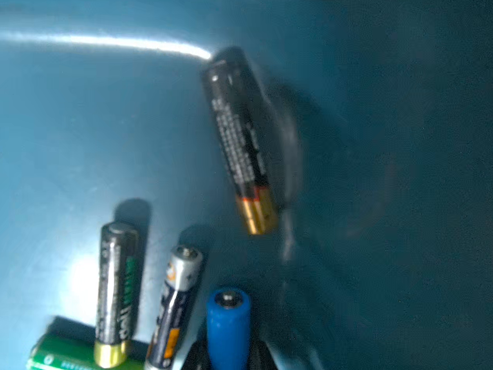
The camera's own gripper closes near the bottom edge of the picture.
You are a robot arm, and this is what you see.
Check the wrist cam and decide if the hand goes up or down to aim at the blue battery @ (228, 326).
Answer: Up
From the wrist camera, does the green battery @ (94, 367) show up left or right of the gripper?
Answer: Left
